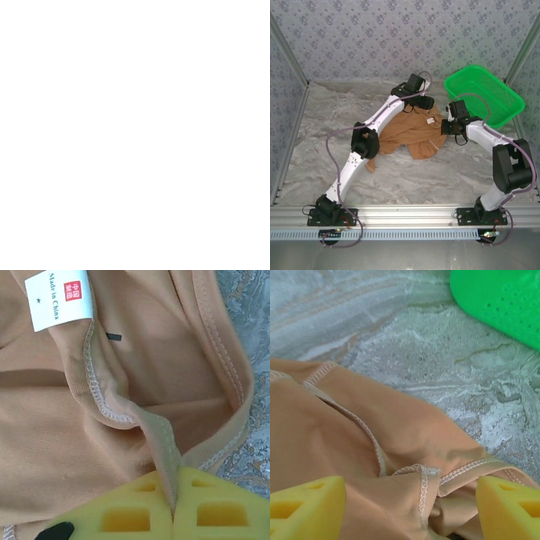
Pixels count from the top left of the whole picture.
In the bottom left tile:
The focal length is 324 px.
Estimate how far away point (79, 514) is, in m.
0.067
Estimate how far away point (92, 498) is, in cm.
14.9
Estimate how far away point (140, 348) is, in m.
0.159
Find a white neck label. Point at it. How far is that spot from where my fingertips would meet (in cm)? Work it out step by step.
Where the fingertips would meet: pixel (172, 485), depth ≈ 9.3 cm
White neck label: pixel (58, 295), depth ≈ 14.5 cm
Forward = object depth − fingertip depth = 14.5 − 9.3 = 5.2 cm
Right of the fingertips ≈ -5.0 cm
Down from the fingertips ≈ -6.6 cm
Total distance = √(forward² + right² + down²) = √(5.2² + (-5.0)² + (-6.6)²) = 9.8 cm
